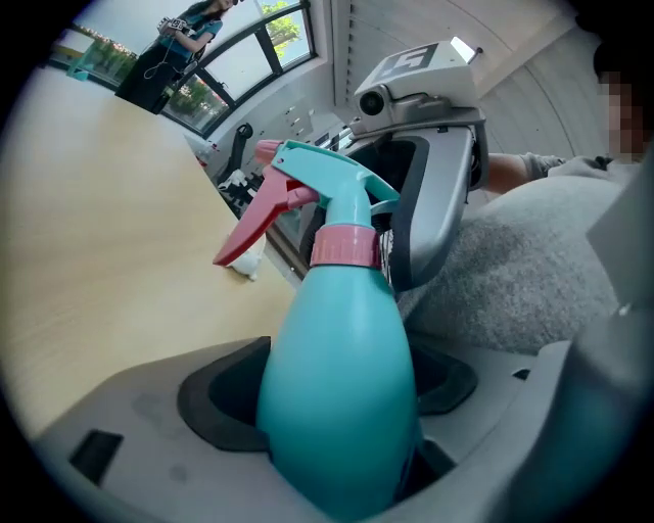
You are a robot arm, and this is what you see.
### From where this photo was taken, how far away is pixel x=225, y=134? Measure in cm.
156 cm

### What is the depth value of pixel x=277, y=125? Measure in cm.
172 cm

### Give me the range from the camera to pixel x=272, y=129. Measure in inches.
69 in

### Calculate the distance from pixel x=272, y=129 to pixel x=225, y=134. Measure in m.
0.69 m

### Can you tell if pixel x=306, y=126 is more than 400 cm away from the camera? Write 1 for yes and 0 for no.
0

